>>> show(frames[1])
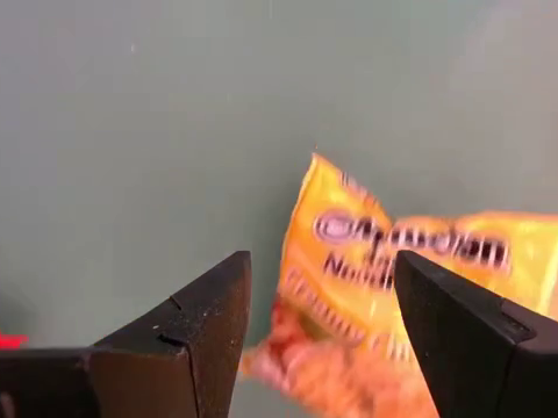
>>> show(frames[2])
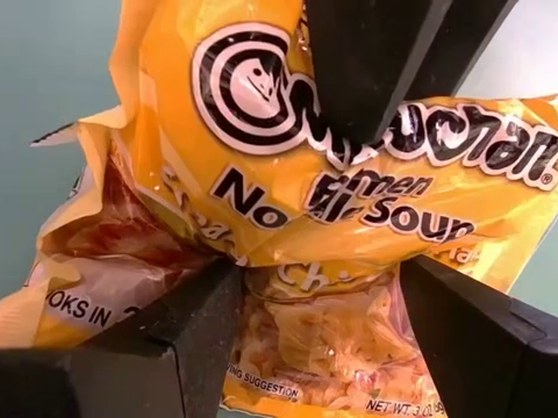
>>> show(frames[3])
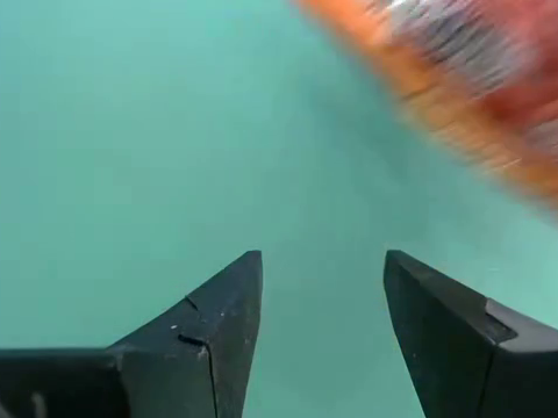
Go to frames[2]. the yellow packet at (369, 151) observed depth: 7.8 cm
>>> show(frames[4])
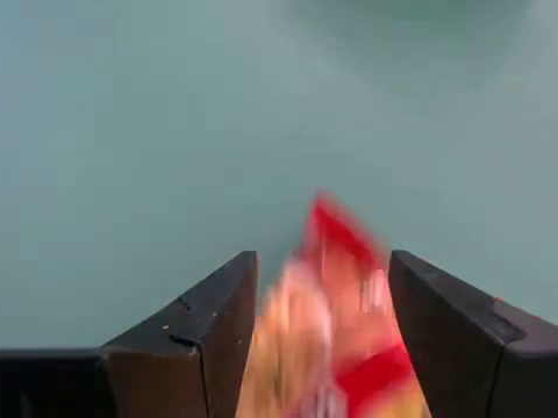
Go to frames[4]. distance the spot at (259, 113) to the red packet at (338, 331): 11.6 cm
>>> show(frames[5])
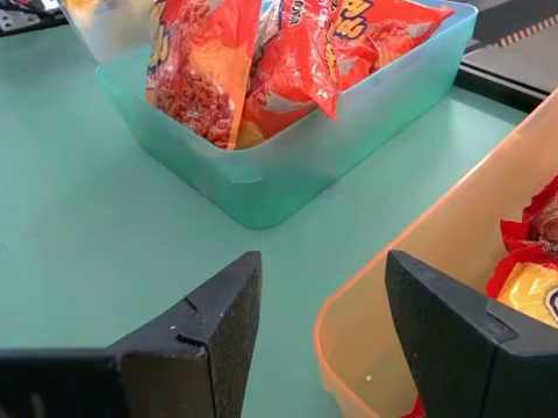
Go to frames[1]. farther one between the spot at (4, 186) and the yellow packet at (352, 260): The spot at (4, 186)
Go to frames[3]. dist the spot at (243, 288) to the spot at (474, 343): 4.5 cm
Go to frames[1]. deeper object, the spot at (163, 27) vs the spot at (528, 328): The spot at (163, 27)
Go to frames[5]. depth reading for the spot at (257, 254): 10.4 cm
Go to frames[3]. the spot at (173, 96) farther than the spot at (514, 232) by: 2.5 cm
